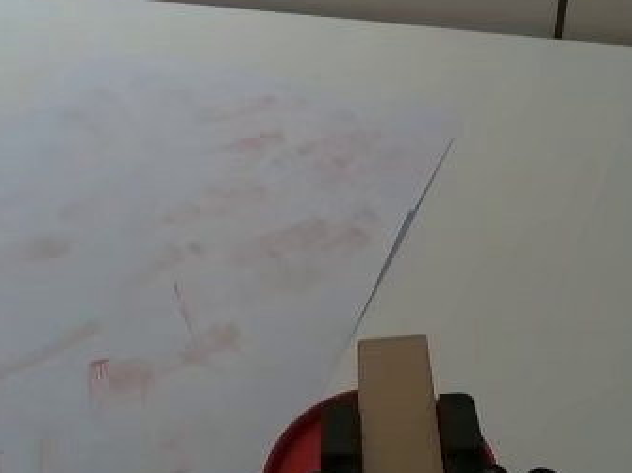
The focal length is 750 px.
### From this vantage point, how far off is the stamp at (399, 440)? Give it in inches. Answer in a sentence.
It's about 6.4 in away.

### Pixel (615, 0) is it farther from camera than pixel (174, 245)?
yes

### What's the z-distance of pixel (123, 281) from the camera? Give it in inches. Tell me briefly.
10.9 in or so.

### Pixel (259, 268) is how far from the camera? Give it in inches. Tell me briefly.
Looks like 10.9 in.

